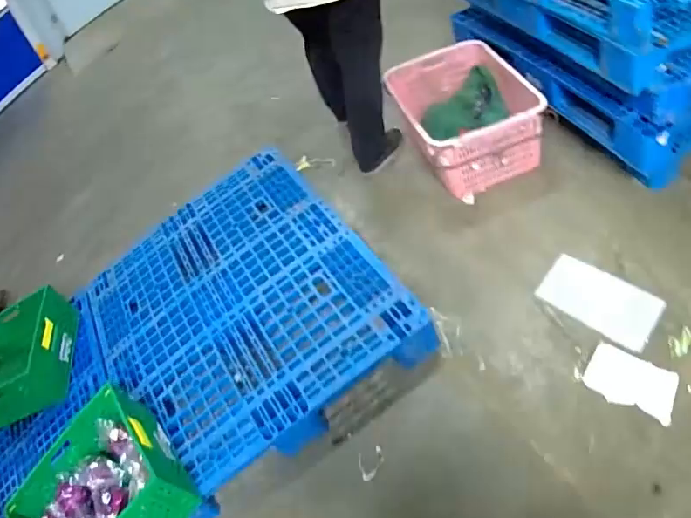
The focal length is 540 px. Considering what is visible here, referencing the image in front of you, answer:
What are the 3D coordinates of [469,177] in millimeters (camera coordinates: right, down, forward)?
(387, -265, 1680)

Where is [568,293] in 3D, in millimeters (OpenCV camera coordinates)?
(621, 87, 1416)

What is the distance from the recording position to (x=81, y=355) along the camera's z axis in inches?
66.31

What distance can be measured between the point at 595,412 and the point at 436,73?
131.4cm

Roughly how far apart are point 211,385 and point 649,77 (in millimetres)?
1470

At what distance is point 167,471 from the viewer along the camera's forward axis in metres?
1.236

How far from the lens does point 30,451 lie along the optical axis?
1.512 m

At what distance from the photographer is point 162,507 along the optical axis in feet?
3.906

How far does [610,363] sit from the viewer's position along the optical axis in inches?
49.68

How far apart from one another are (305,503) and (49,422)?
0.973m

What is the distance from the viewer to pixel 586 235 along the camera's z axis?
151.9cm

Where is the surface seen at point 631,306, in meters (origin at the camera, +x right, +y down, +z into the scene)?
(0.779, 0.116, 1.324)

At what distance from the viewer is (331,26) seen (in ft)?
5.467

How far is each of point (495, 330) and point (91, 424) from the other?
1184mm

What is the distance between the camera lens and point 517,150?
5.362ft

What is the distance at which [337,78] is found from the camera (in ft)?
5.900
